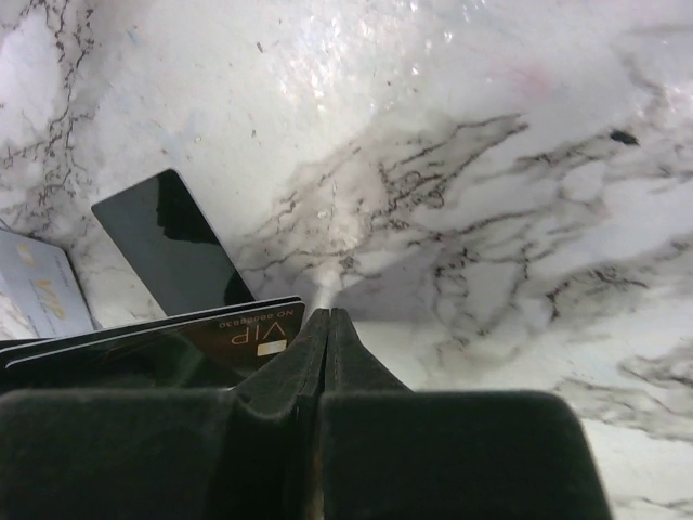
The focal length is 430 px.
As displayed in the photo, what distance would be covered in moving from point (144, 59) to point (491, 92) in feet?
0.330

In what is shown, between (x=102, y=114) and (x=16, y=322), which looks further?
(x=16, y=322)

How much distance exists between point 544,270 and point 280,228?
82 millimetres

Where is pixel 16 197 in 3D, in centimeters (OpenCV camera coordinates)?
(-14.6, -2.8, 18.4)

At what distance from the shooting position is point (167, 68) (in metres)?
0.125

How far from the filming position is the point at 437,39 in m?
0.097

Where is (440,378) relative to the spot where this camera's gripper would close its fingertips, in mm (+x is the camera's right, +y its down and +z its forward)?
(39, 22, 5)

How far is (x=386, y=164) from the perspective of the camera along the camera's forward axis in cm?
11.8

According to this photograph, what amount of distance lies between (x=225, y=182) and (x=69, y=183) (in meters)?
0.076

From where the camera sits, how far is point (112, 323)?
8.36 inches

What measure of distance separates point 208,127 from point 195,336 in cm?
6.6

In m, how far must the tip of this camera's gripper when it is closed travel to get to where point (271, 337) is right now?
0.022

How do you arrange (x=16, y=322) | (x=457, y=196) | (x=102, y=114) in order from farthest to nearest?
(x=16, y=322) > (x=102, y=114) > (x=457, y=196)

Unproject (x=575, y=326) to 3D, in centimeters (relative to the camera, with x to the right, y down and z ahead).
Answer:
(6.6, 1.9, 12.4)

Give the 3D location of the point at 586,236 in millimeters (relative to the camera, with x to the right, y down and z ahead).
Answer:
(61, -7, 109)

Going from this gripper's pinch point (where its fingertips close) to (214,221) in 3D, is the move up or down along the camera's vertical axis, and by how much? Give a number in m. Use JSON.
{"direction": "up", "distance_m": 0.034}

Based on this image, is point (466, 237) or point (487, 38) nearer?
point (487, 38)

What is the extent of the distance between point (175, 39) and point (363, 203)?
7.0 cm

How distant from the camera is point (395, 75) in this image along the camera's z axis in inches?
4.11

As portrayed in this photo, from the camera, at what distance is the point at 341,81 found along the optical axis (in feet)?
0.360

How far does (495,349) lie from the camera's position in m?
0.138

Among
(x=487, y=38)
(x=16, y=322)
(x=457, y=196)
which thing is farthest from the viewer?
(x=16, y=322)

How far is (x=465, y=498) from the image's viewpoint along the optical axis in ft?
0.094

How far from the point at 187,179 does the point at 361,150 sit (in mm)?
65

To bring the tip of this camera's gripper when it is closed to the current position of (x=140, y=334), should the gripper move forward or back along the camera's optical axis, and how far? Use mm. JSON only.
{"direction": "back", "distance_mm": 20}

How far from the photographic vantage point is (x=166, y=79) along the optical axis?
0.127 meters

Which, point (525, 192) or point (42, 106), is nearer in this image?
point (525, 192)
